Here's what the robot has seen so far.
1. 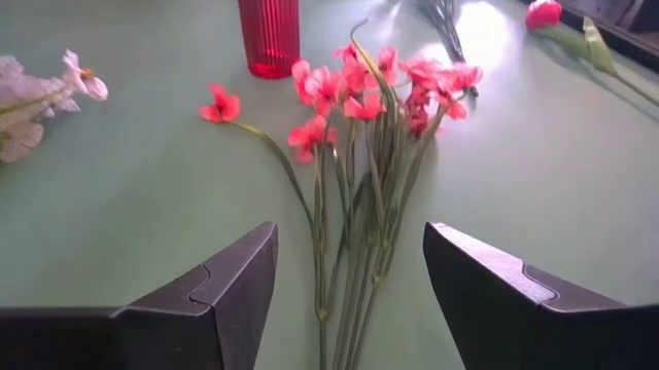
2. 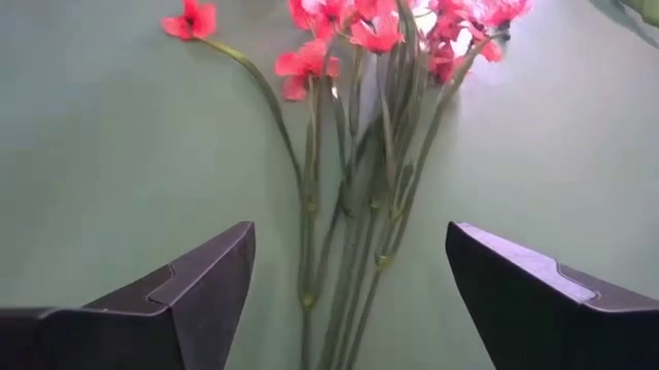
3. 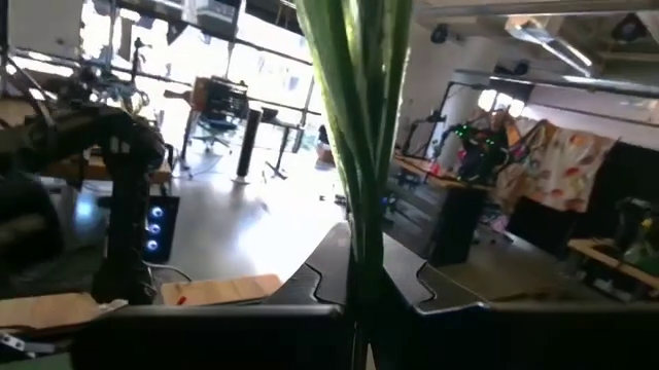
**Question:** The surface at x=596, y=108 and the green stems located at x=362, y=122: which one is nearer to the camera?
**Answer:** the green stems located at x=362, y=122

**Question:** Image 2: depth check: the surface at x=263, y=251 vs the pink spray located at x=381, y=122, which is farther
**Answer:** the pink spray located at x=381, y=122

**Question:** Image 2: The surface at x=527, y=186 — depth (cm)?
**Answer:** 17.9 centimetres

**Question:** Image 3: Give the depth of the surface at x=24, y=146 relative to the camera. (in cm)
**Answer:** 33.0 centimetres

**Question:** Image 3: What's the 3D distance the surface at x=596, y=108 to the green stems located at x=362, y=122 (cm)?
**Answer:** 588.9 centimetres

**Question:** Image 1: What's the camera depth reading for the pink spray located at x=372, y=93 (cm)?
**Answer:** 26.1 centimetres

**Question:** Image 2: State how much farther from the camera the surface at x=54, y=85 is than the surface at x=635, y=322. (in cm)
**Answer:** 12.9 centimetres

